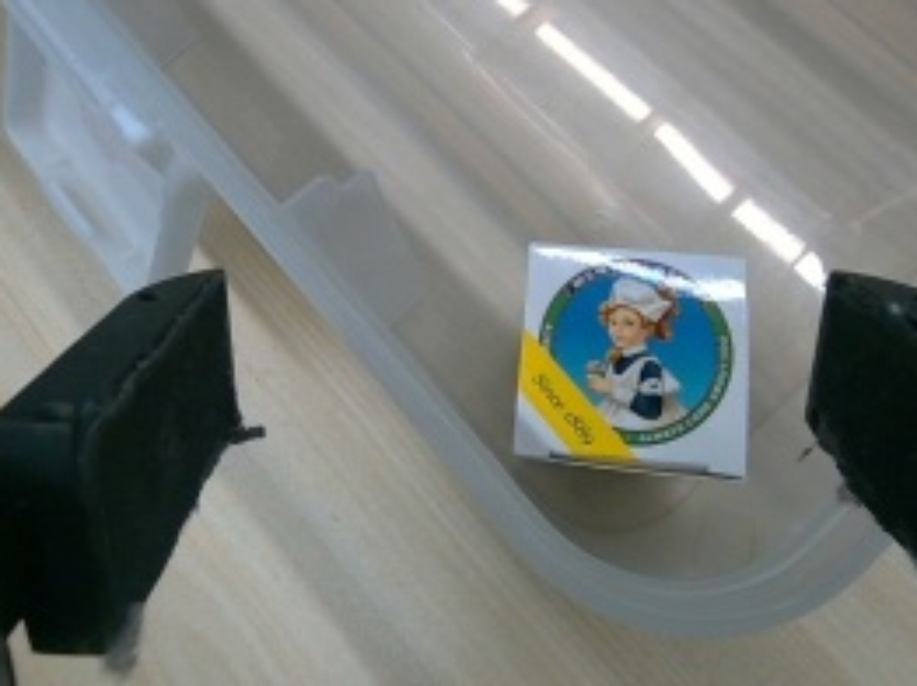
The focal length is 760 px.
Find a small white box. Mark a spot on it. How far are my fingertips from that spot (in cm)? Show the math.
Where the fingertips would meet: at (513, 309), depth ≈ 11.2 cm
Small white box: at (631, 379), depth ≈ 14.9 cm
Forward = object depth - fingertip depth = 14.9 - 11.2 = 3.7 cm
Right of the fingertips ≈ 2.6 cm
Down from the fingertips ≈ 1.6 cm
Straight-line distance = sqrt(forward^2 + right^2 + down^2) = sqrt(3.7^2 + 2.6^2 + 1.6^2) = 4.8 cm
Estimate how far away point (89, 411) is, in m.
0.065
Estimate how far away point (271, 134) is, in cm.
24.7
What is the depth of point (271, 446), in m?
0.220
